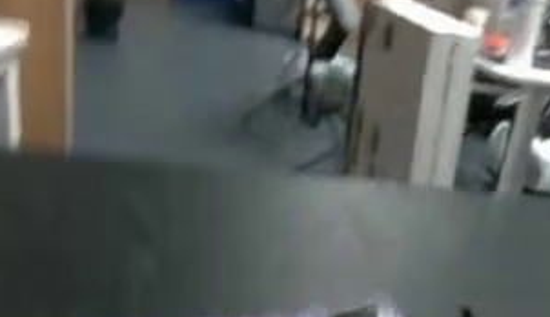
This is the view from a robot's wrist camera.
**Is the gap between the camera and point (221, 228) smaller than 0.3 metres?**
No

**Find the real distance, not the image one, between point (509, 73) and point (166, 113). Use meters. No need to be exact.**
2.4 metres

**How far away from the viewer does point (250, 19) sit? Use meters. No need to be exact.**
6.3 metres

**Camera distance of point (543, 252)? Use meters. No need to be exact.**
0.5 metres

**Is the distance from the camera to point (155, 255) greater than the distance to point (86, 86)?**
No

**Determine whether point (509, 73) is located at a distance greater than 0.8 metres from the camera.**
Yes

**Tell me the distance from the viewpoint to point (166, 113). Use meters. No need to be exact.**
3.4 metres

